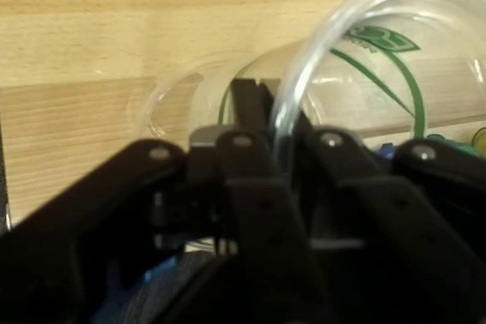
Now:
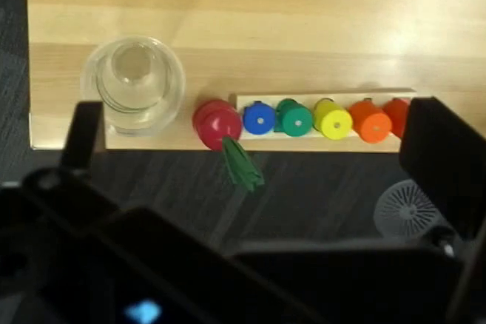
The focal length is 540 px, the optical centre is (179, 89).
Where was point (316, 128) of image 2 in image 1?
out of view
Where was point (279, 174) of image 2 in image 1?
hidden
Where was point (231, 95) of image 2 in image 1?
hidden
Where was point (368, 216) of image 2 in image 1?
hidden
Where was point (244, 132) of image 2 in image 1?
hidden
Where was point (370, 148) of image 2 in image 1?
out of view
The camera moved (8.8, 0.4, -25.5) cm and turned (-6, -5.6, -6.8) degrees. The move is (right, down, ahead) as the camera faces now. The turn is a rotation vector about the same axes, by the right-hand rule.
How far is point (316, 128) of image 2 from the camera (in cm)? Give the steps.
In image 1: out of view, so can't triangulate
Depth by eye ≈ 61.8 cm
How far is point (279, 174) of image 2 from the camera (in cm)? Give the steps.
In image 1: hidden, so can't triangulate
Depth by eye ≈ 170.6 cm
